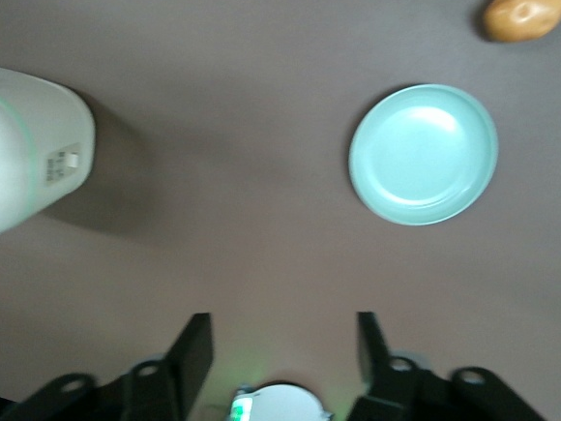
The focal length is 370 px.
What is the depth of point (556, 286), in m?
0.603
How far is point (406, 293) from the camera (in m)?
0.610
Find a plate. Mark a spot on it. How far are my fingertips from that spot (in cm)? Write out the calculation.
Where the fingertips would meet: pixel (287, 317), depth ≈ 15.5 cm
Plate: pixel (424, 150), depth ≈ 51.9 cm
Ahead = object depth - fingertip depth = 51.9 - 15.5 = 36.4 cm
Right of the fingertips ≈ 16.7 cm
Down from the fingertips ≈ -10.7 cm
Total distance = √(ahead² + right² + down²) = √(36.4² + 16.7² + (-10.7)²) = 41.5 cm
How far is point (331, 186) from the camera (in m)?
0.549
